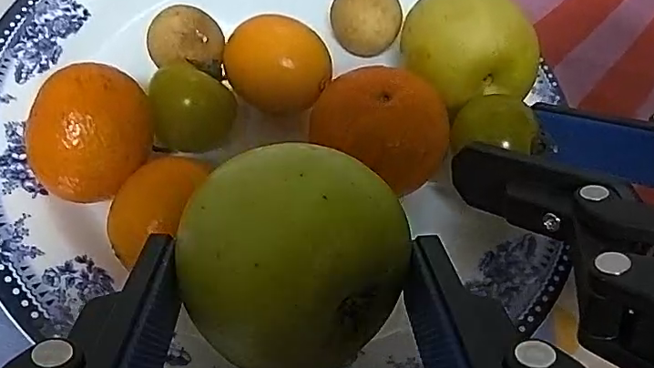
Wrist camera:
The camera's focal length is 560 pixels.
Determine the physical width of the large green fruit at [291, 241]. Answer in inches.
1.8 in
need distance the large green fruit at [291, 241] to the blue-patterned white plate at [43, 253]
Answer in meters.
0.086 m
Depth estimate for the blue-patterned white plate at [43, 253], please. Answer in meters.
0.142 m
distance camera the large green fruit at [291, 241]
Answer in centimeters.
9.5 cm
